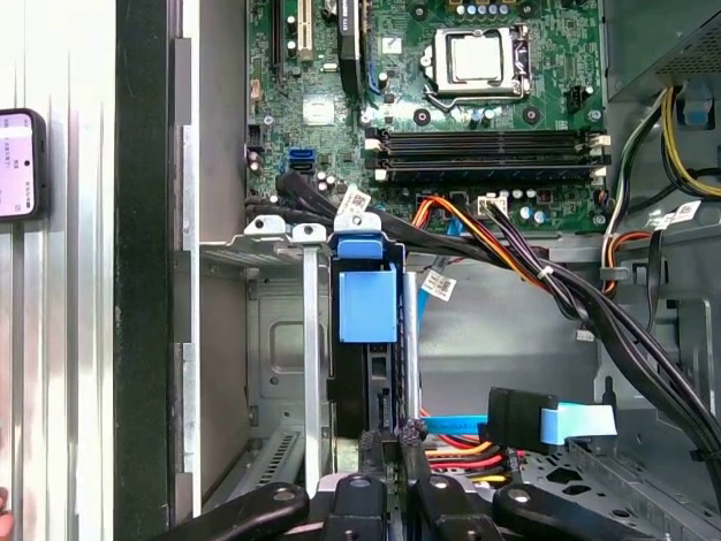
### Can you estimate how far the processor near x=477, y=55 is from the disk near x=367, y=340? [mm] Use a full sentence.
Between the disk near x=367, y=340 and the processor near x=477, y=55, the distance is 237 mm.

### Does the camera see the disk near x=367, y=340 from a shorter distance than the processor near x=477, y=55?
Yes

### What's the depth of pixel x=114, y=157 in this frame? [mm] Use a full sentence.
From the viewpoint of this photo, pixel x=114, y=157 is 153 mm away.

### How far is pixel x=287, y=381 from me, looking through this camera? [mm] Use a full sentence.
From where the picture was taken, pixel x=287, y=381 is about 317 mm away.

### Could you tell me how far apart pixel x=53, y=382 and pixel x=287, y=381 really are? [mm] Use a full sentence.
Measured in 3D, the distance from pixel x=53, y=382 to pixel x=287, y=381 is 169 mm.

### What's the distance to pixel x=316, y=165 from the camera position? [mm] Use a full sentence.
The range from the camera to pixel x=316, y=165 is 310 mm.

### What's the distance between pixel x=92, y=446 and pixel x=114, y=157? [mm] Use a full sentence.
From pixel x=92, y=446 to pixel x=114, y=157 it is 258 mm.

